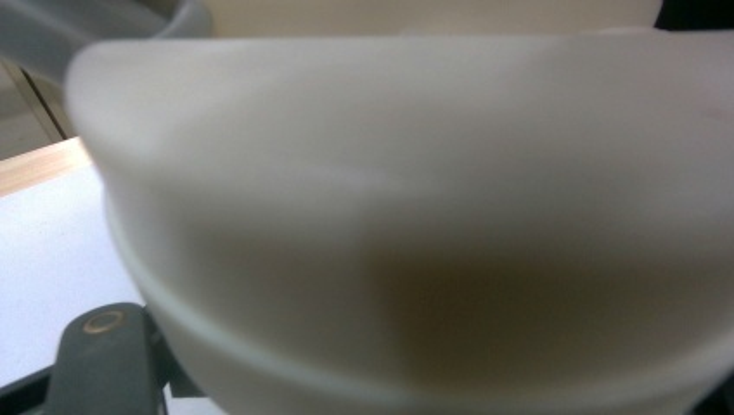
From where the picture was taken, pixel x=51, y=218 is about eight inches away.
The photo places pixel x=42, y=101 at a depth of forty-two inches.
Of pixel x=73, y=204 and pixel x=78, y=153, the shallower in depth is pixel x=73, y=204.
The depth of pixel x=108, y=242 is seven inches.
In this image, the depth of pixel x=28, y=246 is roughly seven inches.
